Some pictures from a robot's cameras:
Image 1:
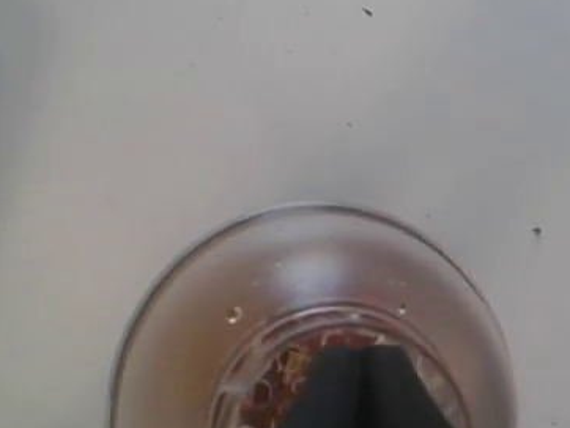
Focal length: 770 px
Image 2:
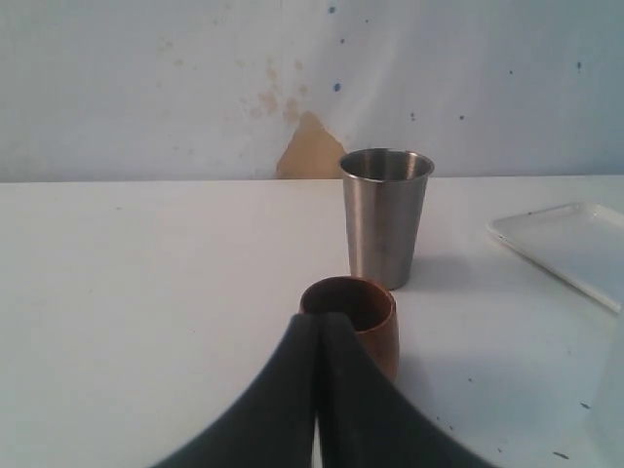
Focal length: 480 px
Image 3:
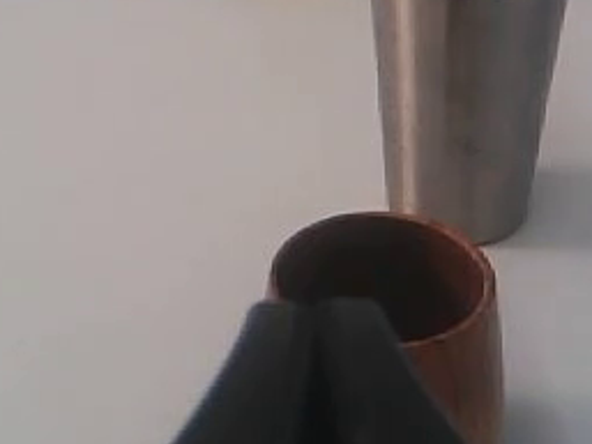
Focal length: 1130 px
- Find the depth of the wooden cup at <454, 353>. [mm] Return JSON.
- {"result_mm": 315}
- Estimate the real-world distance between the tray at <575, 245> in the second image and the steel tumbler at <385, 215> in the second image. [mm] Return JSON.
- {"result_mm": 270}
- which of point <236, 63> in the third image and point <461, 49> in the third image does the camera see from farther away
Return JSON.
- {"result": "point <236, 63> in the third image"}
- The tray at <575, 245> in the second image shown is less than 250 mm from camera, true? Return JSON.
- {"result": false}
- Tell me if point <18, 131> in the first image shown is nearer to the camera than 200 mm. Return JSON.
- {"result": false}
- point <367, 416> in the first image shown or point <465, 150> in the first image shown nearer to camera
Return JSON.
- {"result": "point <367, 416> in the first image shown"}
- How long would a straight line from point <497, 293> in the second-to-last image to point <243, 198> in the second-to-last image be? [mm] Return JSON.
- {"result_mm": 364}
